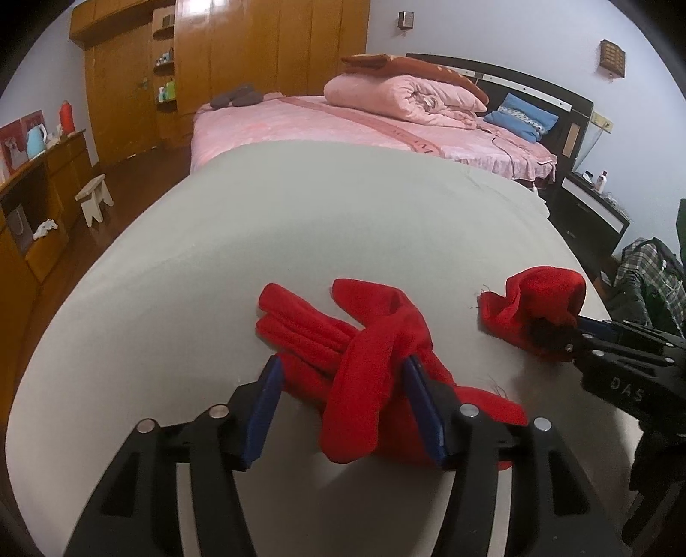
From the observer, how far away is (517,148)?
1.037 m

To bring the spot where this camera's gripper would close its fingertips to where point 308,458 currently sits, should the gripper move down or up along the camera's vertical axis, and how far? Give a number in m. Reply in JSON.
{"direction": "down", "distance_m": 0.041}

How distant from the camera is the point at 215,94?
1.976 m

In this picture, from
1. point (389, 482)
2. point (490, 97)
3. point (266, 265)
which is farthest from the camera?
point (490, 97)

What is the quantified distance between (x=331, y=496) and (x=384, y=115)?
1.241m

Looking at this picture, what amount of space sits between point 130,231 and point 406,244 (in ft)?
0.934

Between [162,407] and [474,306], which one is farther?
[474,306]

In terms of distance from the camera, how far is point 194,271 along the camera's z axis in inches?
6.96

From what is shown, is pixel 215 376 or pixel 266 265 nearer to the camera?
pixel 215 376

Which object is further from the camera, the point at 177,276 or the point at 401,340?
the point at 177,276

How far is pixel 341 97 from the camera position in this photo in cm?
107.4

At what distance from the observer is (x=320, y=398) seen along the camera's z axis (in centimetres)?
11.7

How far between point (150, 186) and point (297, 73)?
6.795 feet

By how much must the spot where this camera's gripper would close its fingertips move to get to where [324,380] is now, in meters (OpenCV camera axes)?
(-0.009, 0.008, -0.009)

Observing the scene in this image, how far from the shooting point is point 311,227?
0.725ft

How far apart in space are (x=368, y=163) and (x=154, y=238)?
0.938 ft

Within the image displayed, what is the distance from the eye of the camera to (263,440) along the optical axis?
0.075 meters

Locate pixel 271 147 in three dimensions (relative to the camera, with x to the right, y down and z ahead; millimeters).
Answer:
(-117, -236, 372)

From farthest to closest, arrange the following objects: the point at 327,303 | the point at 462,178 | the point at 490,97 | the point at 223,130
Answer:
the point at 490,97 > the point at 223,130 > the point at 462,178 > the point at 327,303

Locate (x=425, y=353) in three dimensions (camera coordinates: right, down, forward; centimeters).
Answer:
(4.1, 3.0, 12.4)

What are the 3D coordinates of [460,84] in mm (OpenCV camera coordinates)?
(571, -1009, 879)

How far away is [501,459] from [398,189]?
28.7 centimetres

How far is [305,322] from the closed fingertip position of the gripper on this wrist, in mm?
28

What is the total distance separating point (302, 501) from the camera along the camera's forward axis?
8.7 centimetres

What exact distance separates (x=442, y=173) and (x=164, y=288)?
1.237ft

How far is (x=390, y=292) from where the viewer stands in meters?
0.155

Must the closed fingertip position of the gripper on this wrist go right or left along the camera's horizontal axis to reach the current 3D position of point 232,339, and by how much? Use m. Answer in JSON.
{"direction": "left", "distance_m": 0.064}
